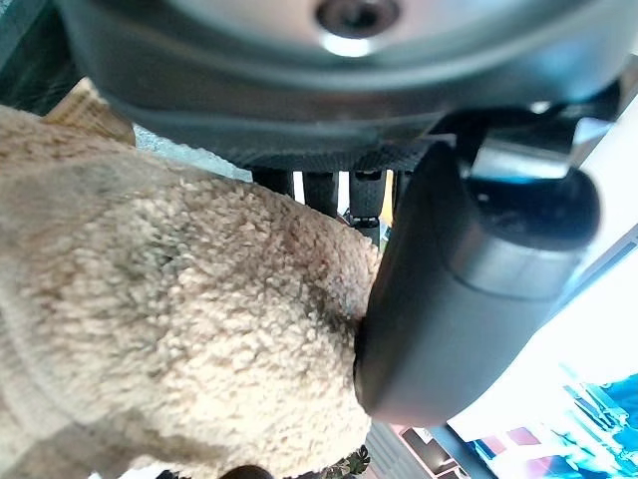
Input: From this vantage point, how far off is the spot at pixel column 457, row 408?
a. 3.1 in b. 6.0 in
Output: a.
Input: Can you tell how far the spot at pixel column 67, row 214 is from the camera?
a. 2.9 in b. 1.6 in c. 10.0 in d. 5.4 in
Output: a.
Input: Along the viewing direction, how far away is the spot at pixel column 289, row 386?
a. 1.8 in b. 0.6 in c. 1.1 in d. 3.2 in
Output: d.
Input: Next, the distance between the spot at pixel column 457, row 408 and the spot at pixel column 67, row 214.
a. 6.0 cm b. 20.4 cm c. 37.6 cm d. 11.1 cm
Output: d.
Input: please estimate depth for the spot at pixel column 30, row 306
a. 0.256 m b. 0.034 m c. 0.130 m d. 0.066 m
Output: d.
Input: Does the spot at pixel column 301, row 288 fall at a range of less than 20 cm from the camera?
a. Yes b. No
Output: a.
